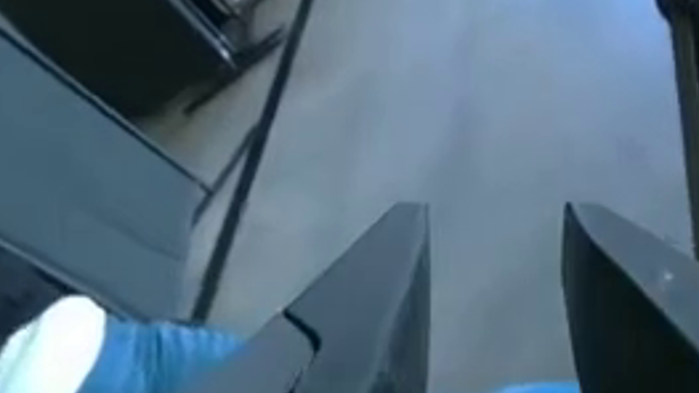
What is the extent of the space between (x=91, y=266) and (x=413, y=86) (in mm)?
824

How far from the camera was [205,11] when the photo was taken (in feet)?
9.514

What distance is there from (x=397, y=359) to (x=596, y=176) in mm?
1387

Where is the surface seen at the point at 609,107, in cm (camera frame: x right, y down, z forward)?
(45.8, -15.6, 146.5)

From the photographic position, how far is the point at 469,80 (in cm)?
181.8

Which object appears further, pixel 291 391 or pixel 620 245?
pixel 620 245

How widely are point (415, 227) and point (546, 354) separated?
124.8cm

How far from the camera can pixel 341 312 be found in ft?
0.247

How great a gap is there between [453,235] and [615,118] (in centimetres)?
36.0

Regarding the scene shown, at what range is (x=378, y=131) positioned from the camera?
77.11 inches

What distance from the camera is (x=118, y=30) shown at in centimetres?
278.6

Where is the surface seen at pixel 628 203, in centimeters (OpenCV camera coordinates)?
(43.9, 1.0, 132.5)

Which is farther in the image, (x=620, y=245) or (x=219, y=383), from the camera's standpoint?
(x=620, y=245)

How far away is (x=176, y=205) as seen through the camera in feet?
7.575

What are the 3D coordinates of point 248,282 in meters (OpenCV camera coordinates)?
(-0.218, 0.185, 1.966)

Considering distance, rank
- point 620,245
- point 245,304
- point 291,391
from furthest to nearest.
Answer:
point 245,304
point 620,245
point 291,391

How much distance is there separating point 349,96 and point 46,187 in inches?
28.68

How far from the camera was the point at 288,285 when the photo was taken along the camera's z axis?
1.857 metres

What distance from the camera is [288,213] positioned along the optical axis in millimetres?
2022

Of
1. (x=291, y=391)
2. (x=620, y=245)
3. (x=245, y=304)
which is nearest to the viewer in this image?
(x=291, y=391)

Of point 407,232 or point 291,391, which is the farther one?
point 407,232

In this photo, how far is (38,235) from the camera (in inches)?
75.09

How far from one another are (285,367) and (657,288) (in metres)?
0.035
